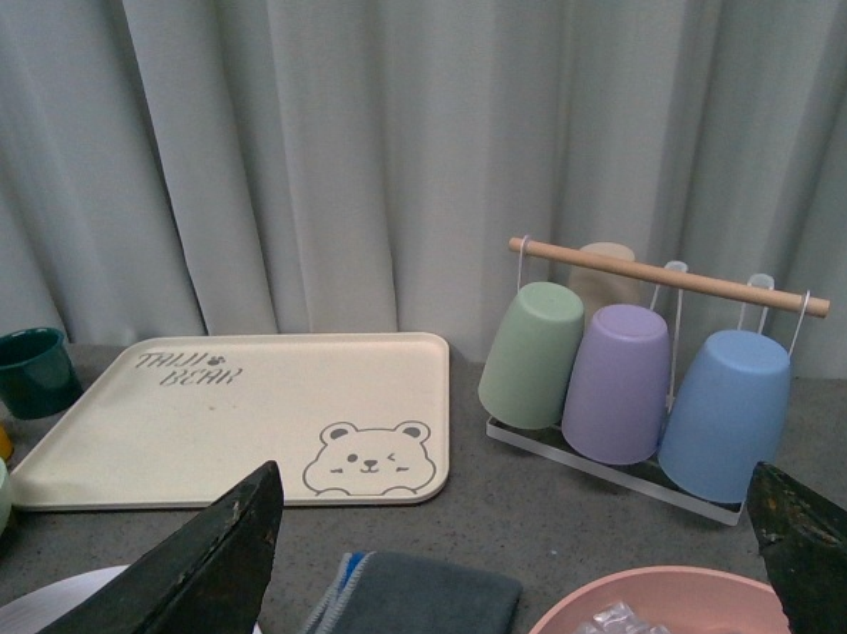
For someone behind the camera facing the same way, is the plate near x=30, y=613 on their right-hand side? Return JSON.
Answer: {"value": "no"}
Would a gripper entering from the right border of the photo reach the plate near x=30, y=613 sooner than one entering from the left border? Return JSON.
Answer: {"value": "no"}
